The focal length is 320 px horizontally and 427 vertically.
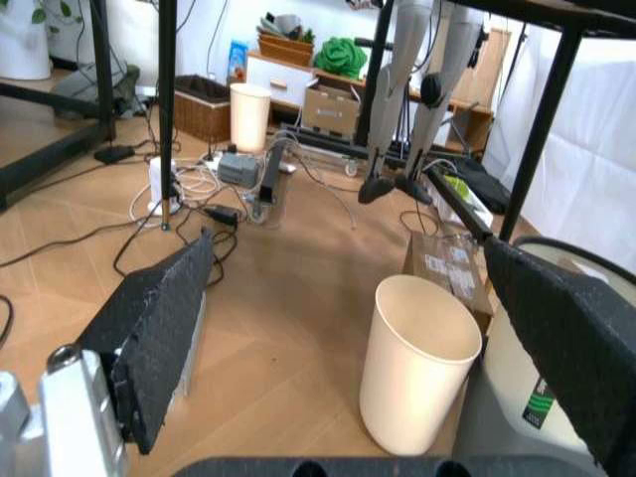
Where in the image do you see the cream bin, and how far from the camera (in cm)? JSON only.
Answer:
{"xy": [417, 363], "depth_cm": 60.0}

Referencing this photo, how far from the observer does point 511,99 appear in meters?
2.148

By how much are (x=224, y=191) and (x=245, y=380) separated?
35.20 inches

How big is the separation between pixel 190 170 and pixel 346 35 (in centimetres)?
149.2

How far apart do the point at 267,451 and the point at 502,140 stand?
2.239m

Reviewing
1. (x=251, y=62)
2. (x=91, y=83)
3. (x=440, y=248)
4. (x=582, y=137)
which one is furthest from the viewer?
(x=251, y=62)

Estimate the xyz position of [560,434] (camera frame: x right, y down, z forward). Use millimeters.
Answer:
(397, 238, 512)

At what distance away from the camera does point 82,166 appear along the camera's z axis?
1430mm

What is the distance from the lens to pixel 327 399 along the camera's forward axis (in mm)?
800

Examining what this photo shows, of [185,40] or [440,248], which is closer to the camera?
[440,248]

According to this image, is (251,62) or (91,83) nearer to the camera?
(91,83)

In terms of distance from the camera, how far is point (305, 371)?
853mm

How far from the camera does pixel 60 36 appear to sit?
96.27 inches

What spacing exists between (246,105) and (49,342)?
1334 millimetres

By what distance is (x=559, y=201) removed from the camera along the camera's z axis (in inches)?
65.21

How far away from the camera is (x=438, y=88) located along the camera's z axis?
122.0cm

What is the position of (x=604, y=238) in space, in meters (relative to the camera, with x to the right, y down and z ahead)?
(1.287, 0.004, 1.413)

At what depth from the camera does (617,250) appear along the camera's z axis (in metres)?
1.358
